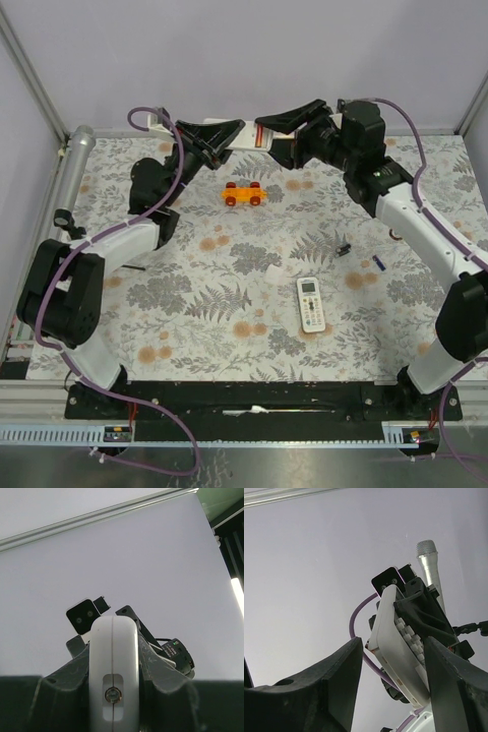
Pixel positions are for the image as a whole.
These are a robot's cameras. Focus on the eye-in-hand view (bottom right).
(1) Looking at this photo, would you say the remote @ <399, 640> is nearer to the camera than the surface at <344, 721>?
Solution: no
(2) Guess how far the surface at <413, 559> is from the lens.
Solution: 72 centimetres
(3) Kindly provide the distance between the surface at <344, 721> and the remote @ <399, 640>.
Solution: 5 centimetres
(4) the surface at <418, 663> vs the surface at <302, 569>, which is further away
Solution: the surface at <302, 569>
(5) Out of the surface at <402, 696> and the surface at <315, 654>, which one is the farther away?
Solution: the surface at <315, 654>
